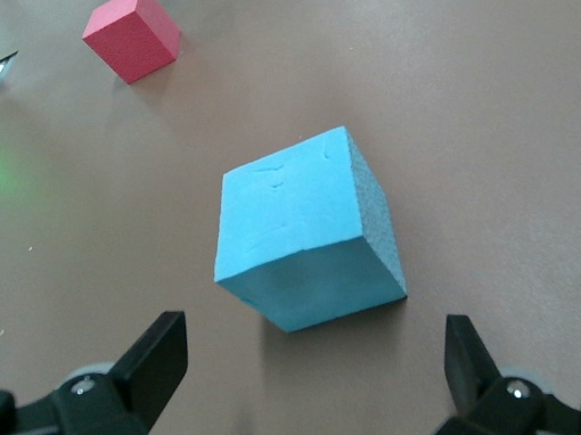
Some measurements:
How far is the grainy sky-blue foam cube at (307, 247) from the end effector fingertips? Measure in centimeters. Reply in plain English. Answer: The grainy sky-blue foam cube at (307, 247) lies roughly 2.9 centimetres from the fingertips.
